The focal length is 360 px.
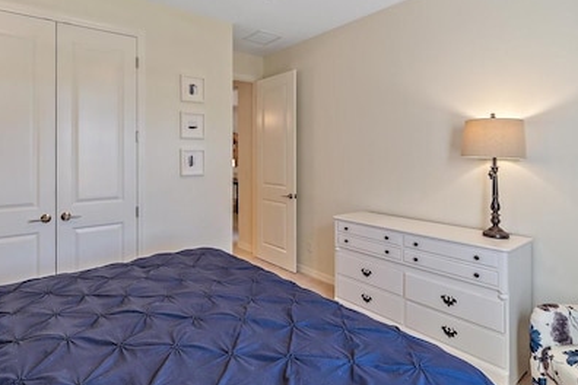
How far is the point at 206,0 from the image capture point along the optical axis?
2911 millimetres

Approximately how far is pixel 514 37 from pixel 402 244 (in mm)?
1605

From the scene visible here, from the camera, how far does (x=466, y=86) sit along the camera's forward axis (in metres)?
2.78

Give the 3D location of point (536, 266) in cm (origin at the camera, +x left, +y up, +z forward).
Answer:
(-157, -46, 252)

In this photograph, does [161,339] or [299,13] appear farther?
[299,13]

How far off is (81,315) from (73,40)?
219 cm

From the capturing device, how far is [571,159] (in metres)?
2.34

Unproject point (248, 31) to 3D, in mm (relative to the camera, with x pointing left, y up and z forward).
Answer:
(431, 1688, 3649)

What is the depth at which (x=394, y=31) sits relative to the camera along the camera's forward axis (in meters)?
3.17

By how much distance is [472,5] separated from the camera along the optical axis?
2.67m

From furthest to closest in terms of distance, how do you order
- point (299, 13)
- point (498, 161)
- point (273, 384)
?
point (299, 13), point (498, 161), point (273, 384)

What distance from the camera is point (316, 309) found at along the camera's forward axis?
1.49 m

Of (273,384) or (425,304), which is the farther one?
(425,304)

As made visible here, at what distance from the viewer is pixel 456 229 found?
9.08 feet

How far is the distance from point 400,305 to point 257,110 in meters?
2.79

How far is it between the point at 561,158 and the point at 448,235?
81cm

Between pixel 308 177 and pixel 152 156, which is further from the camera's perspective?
pixel 308 177

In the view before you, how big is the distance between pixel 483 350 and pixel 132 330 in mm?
2106

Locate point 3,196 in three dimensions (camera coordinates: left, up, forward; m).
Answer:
(1.97, -0.02, 2.37)

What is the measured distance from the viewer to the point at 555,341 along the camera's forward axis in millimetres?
2093

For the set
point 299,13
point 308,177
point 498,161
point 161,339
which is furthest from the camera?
point 308,177

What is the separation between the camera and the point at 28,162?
245 centimetres

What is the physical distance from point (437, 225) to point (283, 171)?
5.96 feet
